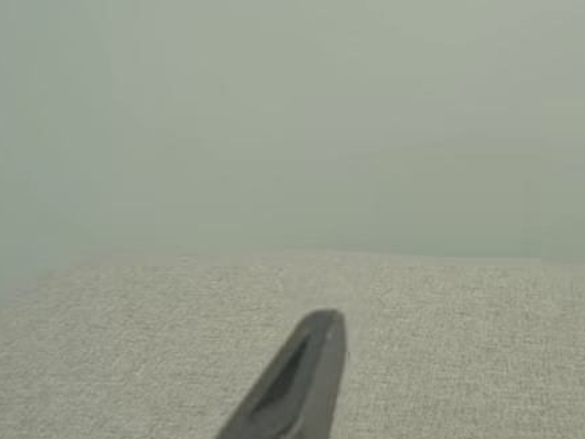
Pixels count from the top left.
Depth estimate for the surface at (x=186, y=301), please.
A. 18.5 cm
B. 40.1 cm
B
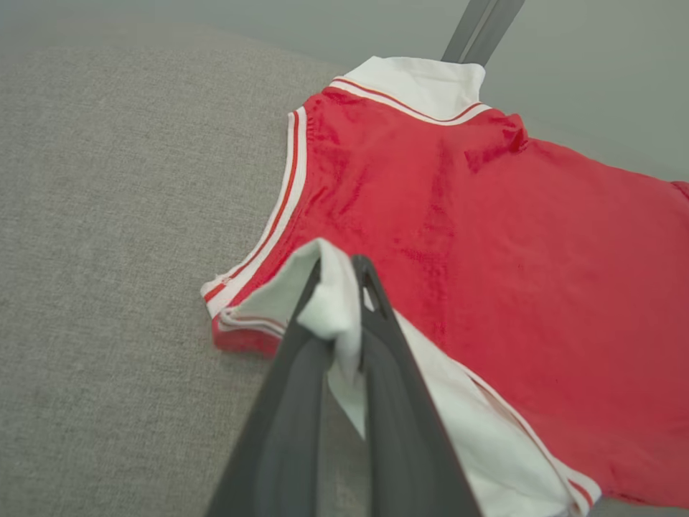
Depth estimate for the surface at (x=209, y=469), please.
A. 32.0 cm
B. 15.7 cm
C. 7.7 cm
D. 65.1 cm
B
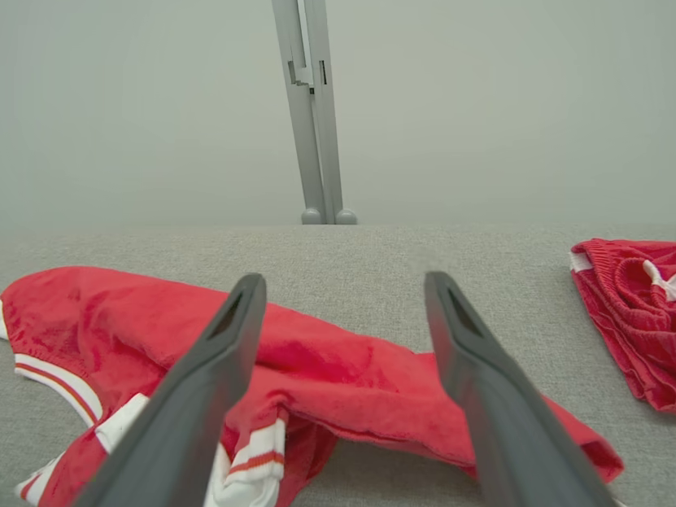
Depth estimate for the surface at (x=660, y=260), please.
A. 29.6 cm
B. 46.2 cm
A
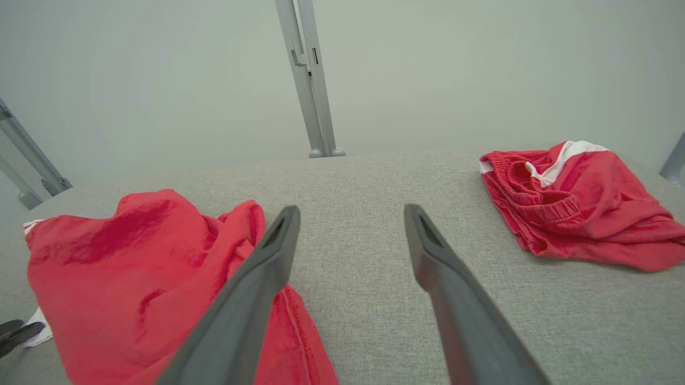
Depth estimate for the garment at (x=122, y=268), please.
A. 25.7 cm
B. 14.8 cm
A
